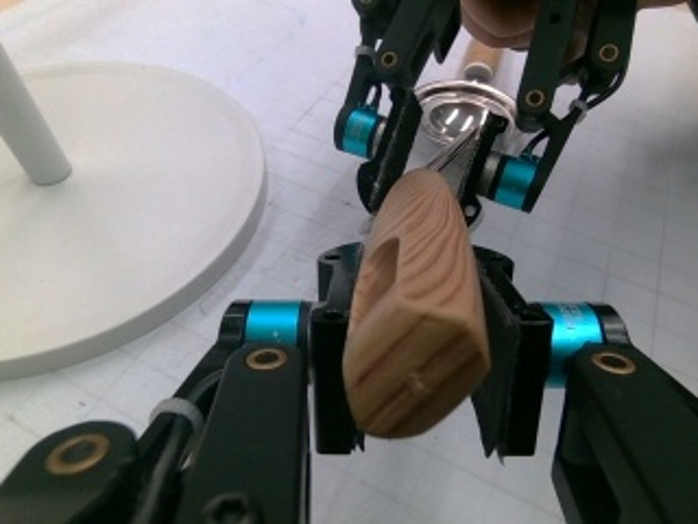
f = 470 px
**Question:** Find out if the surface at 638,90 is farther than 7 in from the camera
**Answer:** Yes

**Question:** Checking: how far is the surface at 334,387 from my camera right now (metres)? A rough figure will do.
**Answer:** It's roughly 0.08 m from the lens.

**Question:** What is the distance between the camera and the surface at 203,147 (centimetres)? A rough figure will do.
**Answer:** Close to 26 cm.

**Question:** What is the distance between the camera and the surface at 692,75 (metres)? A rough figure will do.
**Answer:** The surface at 692,75 sits about 0.35 m away.

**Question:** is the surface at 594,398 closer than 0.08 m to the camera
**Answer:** Yes

